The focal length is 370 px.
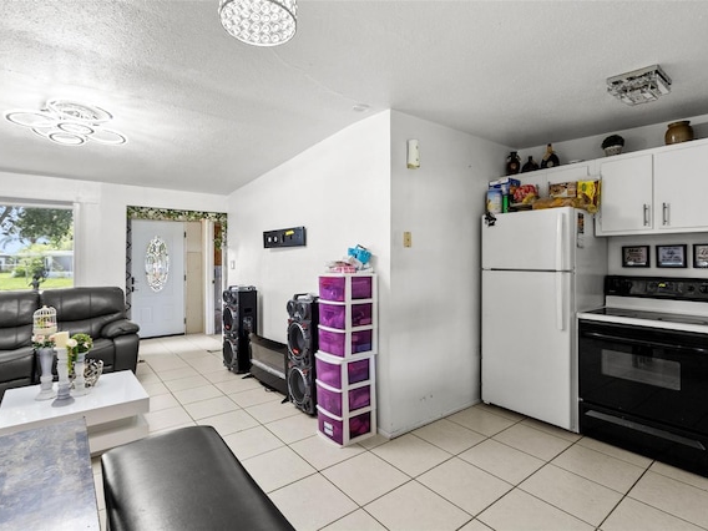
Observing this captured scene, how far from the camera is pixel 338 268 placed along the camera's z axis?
2.93 m

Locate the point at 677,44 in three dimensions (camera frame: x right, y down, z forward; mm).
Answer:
(1736, -1190, 2036)

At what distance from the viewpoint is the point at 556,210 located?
9.69 ft

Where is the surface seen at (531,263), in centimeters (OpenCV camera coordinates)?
(148, -2, 312)

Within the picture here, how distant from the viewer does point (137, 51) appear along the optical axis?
1.99 meters

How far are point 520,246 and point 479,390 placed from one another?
1438 millimetres

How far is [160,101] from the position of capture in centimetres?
262

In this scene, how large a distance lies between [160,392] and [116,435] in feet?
4.09

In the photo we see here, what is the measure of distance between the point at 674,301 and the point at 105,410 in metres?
4.39

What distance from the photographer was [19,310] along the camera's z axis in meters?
3.94

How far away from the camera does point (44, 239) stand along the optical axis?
16.0 feet

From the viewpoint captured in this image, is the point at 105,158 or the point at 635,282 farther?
the point at 105,158

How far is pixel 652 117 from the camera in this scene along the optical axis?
3.04 metres

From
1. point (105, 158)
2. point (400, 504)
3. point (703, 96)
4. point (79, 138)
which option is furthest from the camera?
point (105, 158)

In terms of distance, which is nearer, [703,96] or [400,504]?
[400,504]

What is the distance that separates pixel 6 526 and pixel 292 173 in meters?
3.66

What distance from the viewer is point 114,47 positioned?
6.36 feet

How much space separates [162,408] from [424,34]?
3625mm

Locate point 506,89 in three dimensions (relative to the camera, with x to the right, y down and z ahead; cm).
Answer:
(103, -120, 253)

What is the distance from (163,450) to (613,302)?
11.8 ft

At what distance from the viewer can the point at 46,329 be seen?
101 inches

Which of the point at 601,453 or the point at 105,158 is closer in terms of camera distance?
the point at 601,453

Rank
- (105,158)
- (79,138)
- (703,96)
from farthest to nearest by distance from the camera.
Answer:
(105,158) > (79,138) > (703,96)
